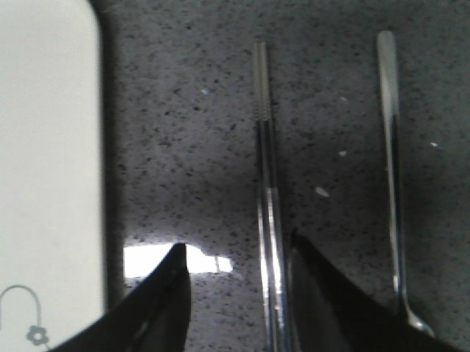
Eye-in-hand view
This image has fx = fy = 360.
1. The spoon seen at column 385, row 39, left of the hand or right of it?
Right
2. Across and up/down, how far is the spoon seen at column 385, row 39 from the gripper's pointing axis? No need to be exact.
0.07 meters right; 0.07 meters up
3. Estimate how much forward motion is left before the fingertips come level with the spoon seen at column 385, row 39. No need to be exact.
0.10 meters
